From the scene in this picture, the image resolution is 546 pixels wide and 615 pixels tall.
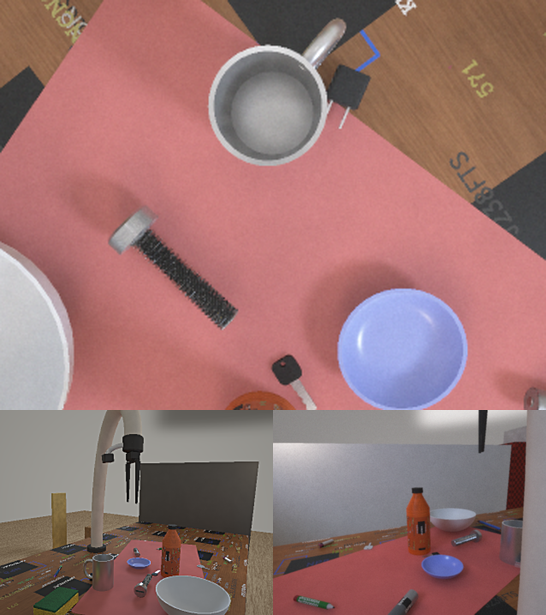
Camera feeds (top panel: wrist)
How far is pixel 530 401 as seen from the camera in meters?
0.382

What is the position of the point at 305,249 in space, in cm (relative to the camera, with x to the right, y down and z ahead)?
(2.4, 3.3, 38.3)

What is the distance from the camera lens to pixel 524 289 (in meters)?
0.383

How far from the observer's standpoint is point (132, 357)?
398mm

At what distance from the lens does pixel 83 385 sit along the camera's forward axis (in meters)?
0.402

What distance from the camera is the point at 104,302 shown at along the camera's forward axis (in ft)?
1.289

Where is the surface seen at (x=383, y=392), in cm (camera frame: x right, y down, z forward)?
(8.2, 13.8, 38.4)

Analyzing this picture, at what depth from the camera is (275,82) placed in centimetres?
36.3

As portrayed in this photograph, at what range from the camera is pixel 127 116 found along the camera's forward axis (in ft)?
1.225

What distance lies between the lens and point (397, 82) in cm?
36.6

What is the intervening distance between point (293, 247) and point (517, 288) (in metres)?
0.167

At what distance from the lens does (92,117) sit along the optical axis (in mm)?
374

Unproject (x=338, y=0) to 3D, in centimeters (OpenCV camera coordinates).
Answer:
(4.6, -14.4, 36.0)
